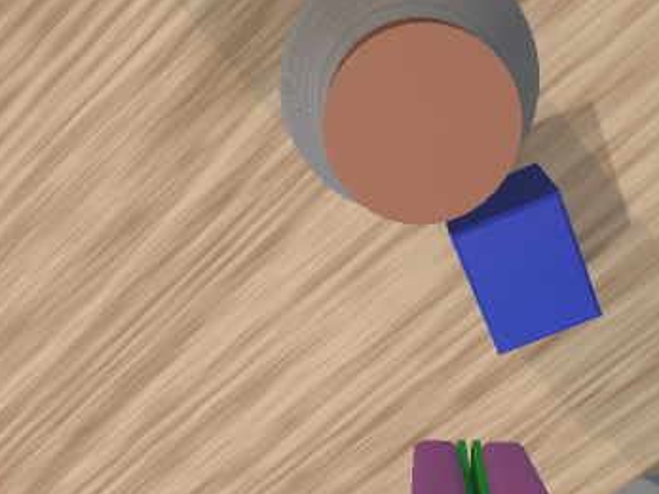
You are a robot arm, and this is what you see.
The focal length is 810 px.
**Question:** Checking: how far is the bottle near (411, 82) from my camera right now?
**Answer:** ~12.2 cm.

**Question:** From the camera's point of view, which is nearer: the spot at (521, 352) or the block near (525, 261)?
**Answer:** The block near (525, 261).

**Question:** distance camera the spot at (149, 94)
**Answer:** ~25.9 cm.

**Question:** How much distance separates the camera from the spot at (644, 92)?
**Answer:** ~25.1 cm.

